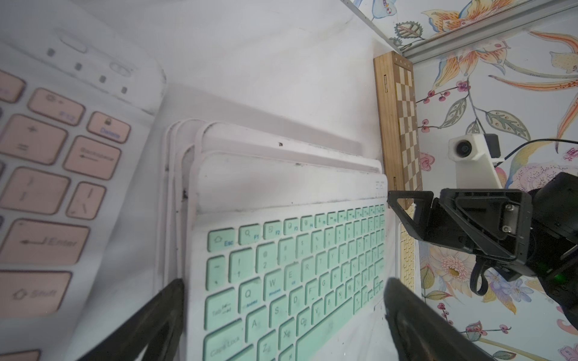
* **L/R of the mint keyboard at 306,280 w.r.t. gripper:** right
* **approach-axis distance from the fingertips to the mint keyboard at 306,280:** 3.2 cm
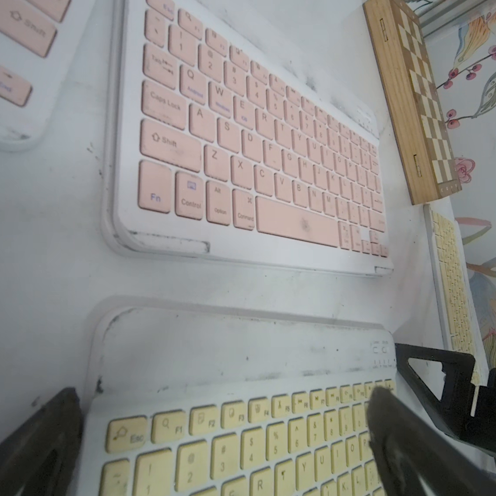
* **L/R of the wooden chessboard at 417,115 w.r.t. gripper:** right
* **approach-axis distance from the fingertips to the wooden chessboard at 417,115:** 29.9 cm
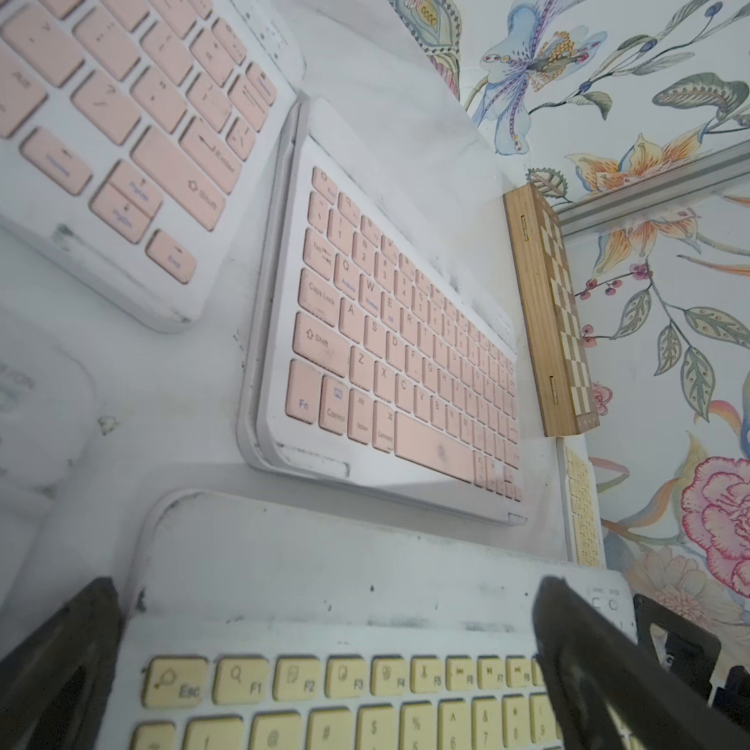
* **L/R of the yellow keypad at 387,680 w.r.t. gripper:** right
* **approach-axis distance from the fingertips to the wooden chessboard at 542,267:** 35.2 cm
